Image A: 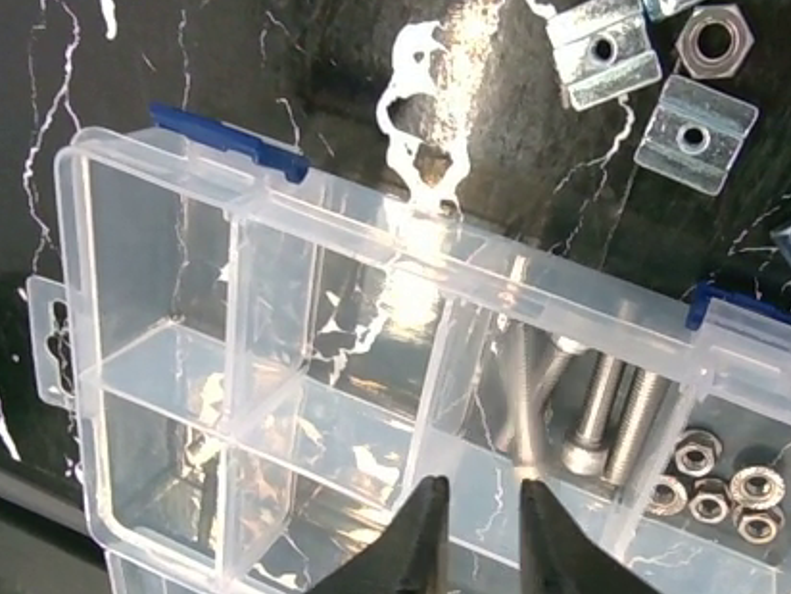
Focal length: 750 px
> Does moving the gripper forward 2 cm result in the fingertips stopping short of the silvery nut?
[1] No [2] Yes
2
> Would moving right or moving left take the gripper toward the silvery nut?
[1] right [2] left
1
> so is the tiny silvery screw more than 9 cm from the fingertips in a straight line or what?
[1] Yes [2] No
2
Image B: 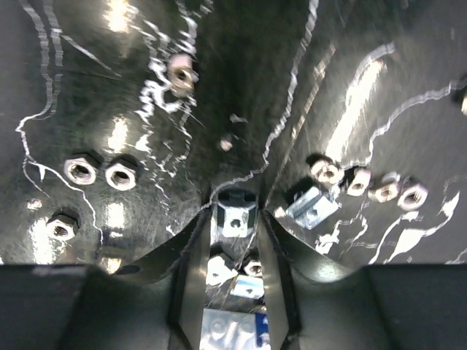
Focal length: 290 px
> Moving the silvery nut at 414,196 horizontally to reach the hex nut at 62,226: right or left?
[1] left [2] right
1
